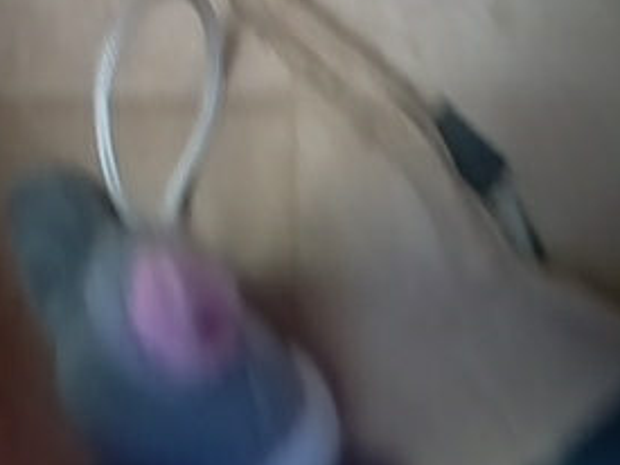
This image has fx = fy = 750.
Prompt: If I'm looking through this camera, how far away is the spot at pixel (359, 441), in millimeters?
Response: 119 millimeters

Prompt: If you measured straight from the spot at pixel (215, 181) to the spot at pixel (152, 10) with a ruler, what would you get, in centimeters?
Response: 2.5 centimeters

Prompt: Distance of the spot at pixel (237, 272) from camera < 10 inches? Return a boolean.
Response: true

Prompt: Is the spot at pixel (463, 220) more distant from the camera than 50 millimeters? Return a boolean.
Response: true

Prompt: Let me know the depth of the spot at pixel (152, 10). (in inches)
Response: 4.3 inches

